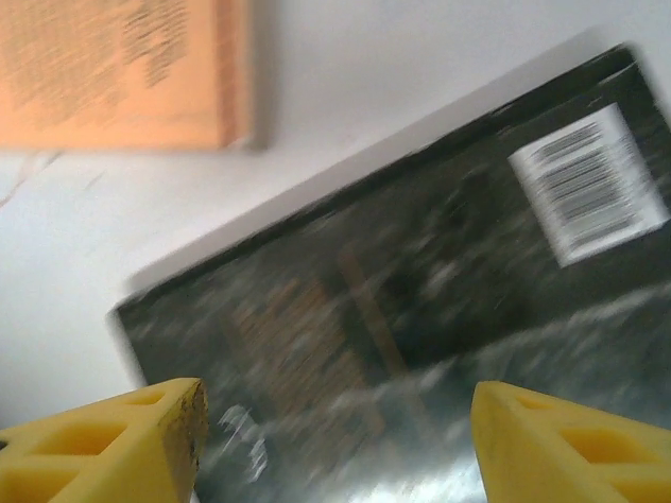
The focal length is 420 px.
### distance from camera to the point at x=413, y=19?
It's 15 centimetres away.

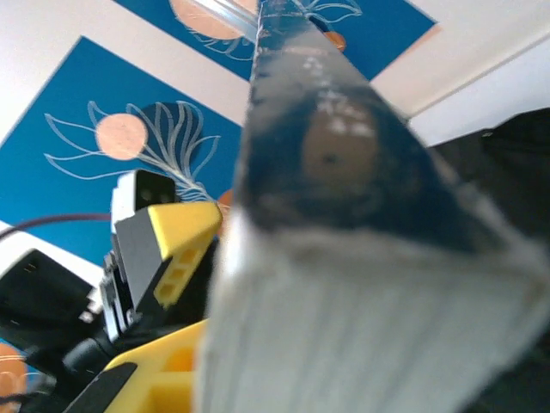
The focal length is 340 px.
### distance from camera to the point at x=450, y=75?
It's 71 centimetres away.

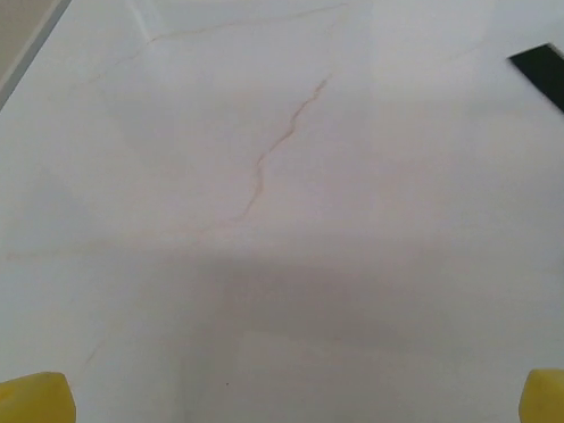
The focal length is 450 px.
### distance from camera to the point at x=345, y=217?
It's 21 centimetres away.

